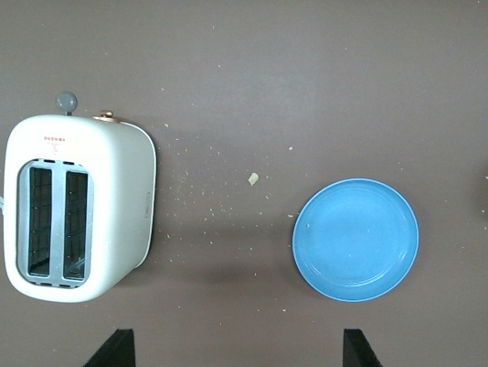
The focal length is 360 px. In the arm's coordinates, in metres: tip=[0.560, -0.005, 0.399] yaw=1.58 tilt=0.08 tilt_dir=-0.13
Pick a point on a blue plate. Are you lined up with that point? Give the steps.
Blue plate: pixel (355, 230)
Spot straight below the gripper: (259, 198)
Offset right in the image: about 0.155 m
Offset up in the image: about -0.053 m
Image right, in the arm's axes = (cos(yaw), sin(yaw)) = (cos(1.58), sin(1.58)) = (-0.009, 1.000)
Image up, in the arm's axes = (-sin(yaw), cos(yaw)) = (-1.000, -0.009)
Move = offset right * image right + offset up * image up = 0.155 * (-0.009, 1.000) + (-0.053) * (-1.000, -0.009) = (0.052, 0.155) m
Goal = tip + move = (0.560, -0.005) + (0.052, 0.155) = (0.612, 0.150) m
Length of the move = sqrt(0.052^2 + 0.155^2) = 0.163 m
Lined up (within 0.02 m)? 0.163 >= 0.02, so no
